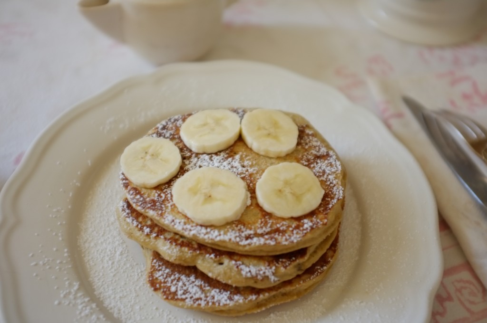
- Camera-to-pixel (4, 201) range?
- 28.2 cm.
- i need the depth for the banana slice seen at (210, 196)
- 26.9 cm.
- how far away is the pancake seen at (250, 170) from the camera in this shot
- 28.7 cm.
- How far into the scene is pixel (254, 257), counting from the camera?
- 26.5 cm.
